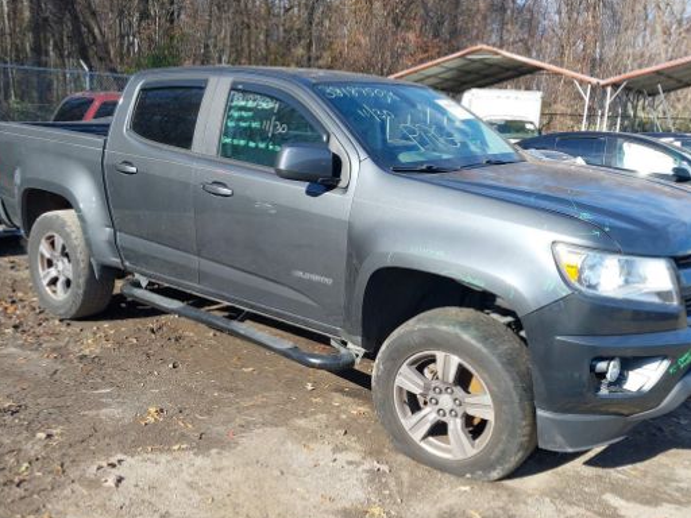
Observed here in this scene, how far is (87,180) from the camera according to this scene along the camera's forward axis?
17.2 feet

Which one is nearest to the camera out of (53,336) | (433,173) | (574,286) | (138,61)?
(574,286)

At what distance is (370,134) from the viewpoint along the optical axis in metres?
4.00

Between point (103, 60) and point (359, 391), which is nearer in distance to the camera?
point (359, 391)

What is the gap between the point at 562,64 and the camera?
3222 centimetres

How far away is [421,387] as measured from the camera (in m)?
3.64

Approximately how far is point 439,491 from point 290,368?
1796 millimetres

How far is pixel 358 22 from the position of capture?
2628 centimetres

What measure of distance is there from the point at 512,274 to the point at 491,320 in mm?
386

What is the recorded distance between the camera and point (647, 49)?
1218 inches

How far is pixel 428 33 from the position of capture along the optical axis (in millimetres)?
30293

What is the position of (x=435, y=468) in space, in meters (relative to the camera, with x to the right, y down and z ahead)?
(0.45, 1.06, 3.65)

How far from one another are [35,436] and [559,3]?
34.0 meters

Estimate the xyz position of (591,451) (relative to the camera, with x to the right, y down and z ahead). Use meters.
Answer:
(1.36, 1.06, 3.98)

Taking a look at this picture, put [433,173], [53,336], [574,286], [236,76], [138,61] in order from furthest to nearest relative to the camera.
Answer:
1. [138,61]
2. [53,336]
3. [236,76]
4. [433,173]
5. [574,286]

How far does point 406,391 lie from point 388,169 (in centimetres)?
115

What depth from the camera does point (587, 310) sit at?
3057mm

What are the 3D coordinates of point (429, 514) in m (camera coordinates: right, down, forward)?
(0.38, 1.16, 3.28)

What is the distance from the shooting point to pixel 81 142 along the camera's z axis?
17.4 feet

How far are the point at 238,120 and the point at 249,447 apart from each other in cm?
195

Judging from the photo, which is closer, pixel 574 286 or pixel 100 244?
pixel 574 286

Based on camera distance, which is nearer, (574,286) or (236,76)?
(574,286)

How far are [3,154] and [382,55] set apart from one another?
74.2 ft
